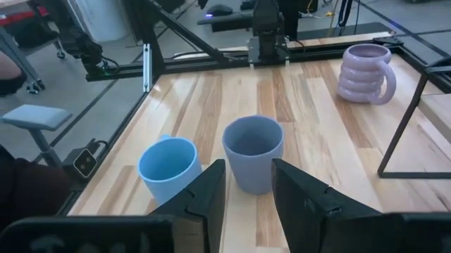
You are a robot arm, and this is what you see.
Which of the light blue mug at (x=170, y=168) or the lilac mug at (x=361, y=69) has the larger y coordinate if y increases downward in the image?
the light blue mug
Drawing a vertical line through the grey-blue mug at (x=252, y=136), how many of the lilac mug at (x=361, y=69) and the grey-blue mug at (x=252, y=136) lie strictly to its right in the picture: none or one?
one
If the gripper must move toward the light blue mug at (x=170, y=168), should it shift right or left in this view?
left
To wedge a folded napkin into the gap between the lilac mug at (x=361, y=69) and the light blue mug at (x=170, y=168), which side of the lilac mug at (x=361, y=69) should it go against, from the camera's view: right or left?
left
